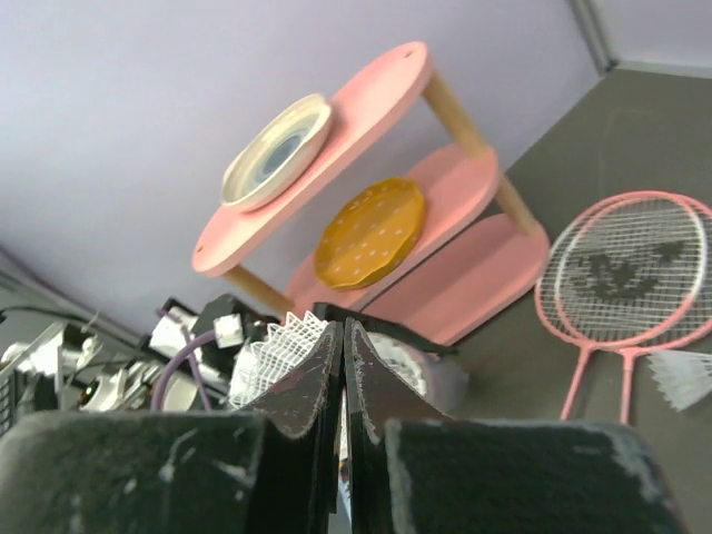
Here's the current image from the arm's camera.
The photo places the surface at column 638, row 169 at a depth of 64.7 centimeters.
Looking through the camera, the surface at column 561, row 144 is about 78.4 centimeters away.
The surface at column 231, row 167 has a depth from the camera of 62.3 centimeters.
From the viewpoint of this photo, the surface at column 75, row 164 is 66.6 centimeters away.
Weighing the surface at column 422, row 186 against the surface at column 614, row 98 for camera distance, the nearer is the surface at column 422, row 186.
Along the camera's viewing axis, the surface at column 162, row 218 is 74.7 centimeters out.
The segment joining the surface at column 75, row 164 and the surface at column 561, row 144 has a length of 81.7 centimeters.
